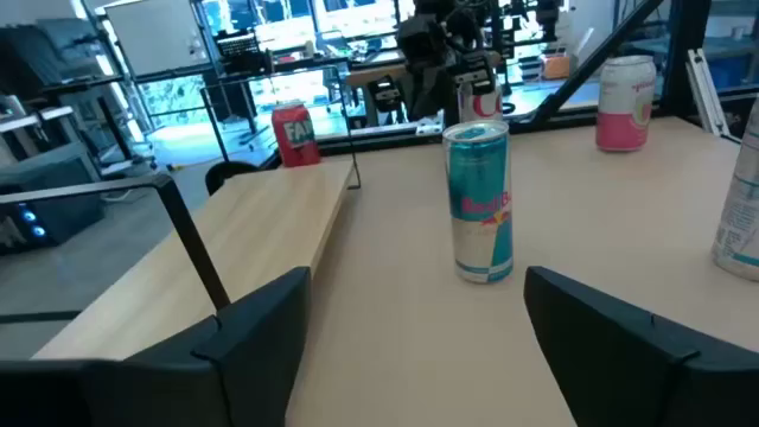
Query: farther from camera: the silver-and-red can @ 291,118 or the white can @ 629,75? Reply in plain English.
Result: The silver-and-red can is deeper.
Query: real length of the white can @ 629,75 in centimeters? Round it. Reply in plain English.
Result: Maybe 12 centimeters.
